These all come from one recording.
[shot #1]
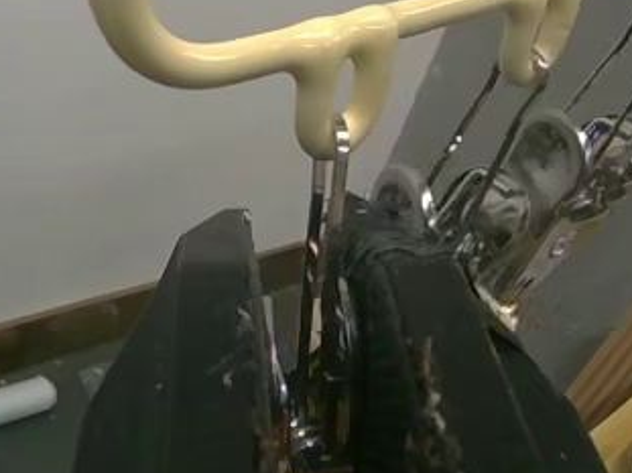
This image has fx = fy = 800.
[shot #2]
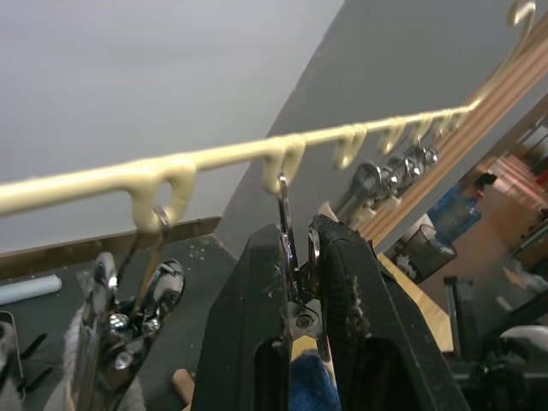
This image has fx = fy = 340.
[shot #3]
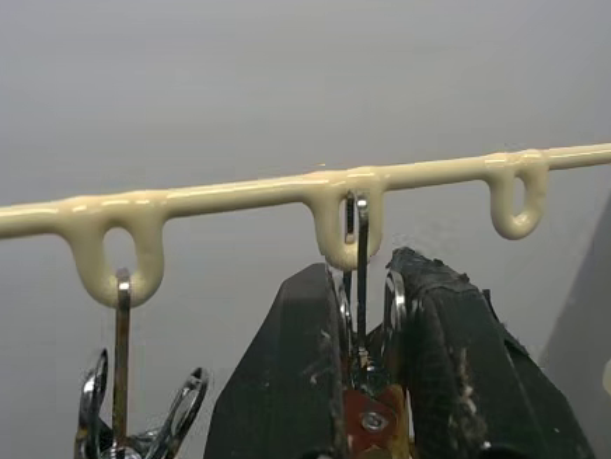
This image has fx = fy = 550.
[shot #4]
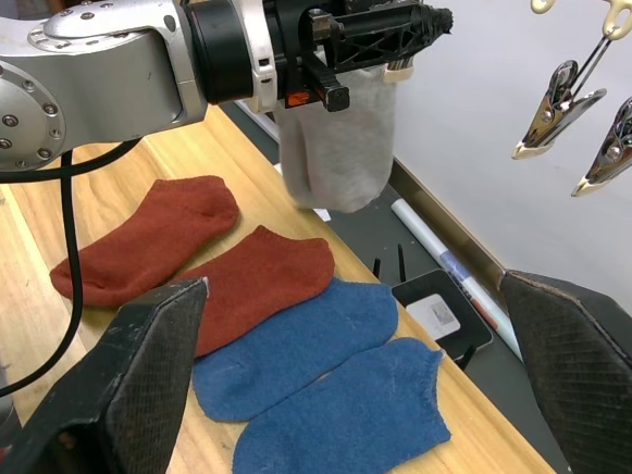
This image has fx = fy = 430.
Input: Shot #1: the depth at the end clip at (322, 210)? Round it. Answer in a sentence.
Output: The z-distance from the camera to the end clip at (322, 210) is 9 cm.
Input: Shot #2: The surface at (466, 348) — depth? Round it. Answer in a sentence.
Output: In camera coordinates, the surface at (466, 348) has a depth of 18 cm.
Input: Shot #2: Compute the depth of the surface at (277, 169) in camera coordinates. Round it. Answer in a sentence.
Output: The surface at (277, 169) lies at roughly 9 cm from the camera.
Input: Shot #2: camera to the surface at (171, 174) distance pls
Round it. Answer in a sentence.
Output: The surface at (171, 174) lies at roughly 7 cm from the camera.
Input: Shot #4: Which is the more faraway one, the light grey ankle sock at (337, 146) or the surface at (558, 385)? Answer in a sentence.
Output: Looking at the light grey ankle sock at (337, 146) and the surface at (558, 385), the one further back is the light grey ankle sock at (337, 146).
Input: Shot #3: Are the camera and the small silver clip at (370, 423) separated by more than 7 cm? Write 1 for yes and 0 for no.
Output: 1
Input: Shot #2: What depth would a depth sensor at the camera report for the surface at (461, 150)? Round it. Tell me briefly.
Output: The surface at (461, 150) is at a depth of 46 cm.
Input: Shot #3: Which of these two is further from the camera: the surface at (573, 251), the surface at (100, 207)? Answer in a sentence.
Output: Depth comparison of the surface at (573, 251) and the surface at (100, 207): the farther is the surface at (573, 251).
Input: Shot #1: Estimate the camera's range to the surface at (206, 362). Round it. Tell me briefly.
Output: The depth of the surface at (206, 362) is 7 cm.
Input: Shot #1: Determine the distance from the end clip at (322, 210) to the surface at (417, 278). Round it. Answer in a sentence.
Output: Measured point to point, the end clip at (322, 210) and the surface at (417, 278) are 2 cm apart.
